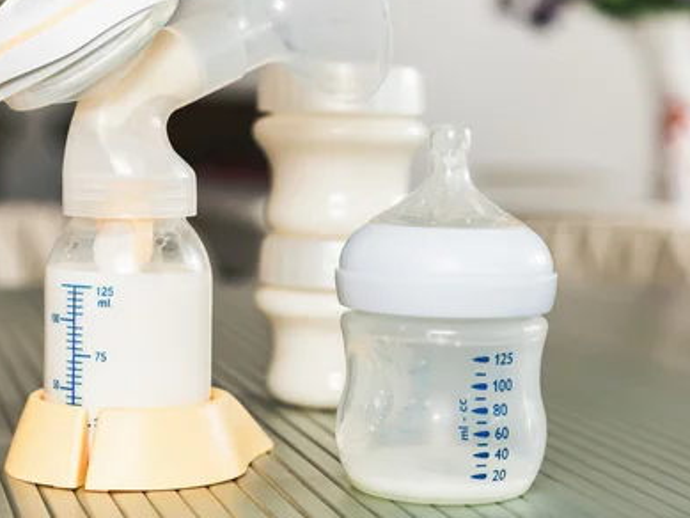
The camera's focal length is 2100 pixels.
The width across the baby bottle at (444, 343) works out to 2.4 in.
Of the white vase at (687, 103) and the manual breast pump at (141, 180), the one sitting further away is the white vase.
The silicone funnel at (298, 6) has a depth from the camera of 28.7 in.
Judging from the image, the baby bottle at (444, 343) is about 4.6 in long.
